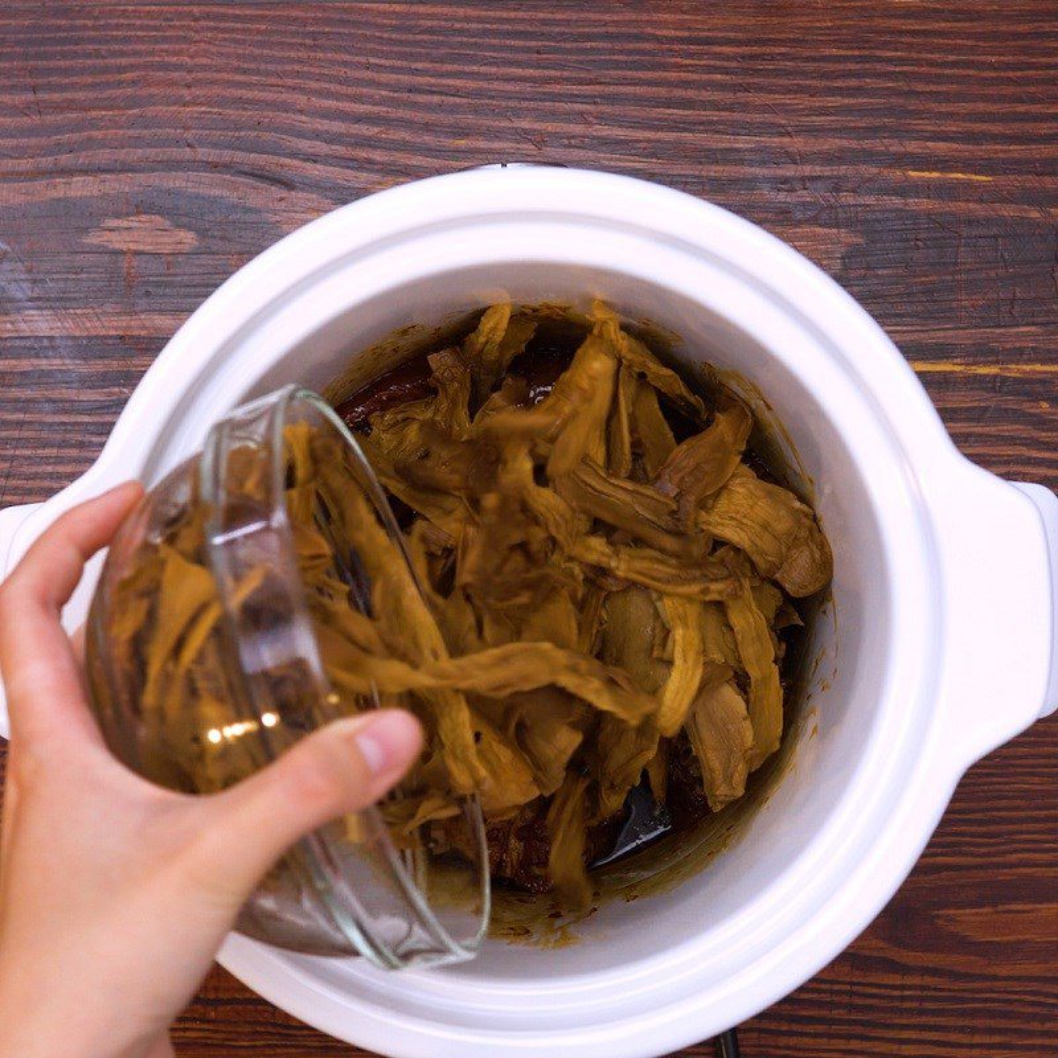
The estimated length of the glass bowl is 14.0 cm.
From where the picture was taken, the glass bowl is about 39.5 cm away.
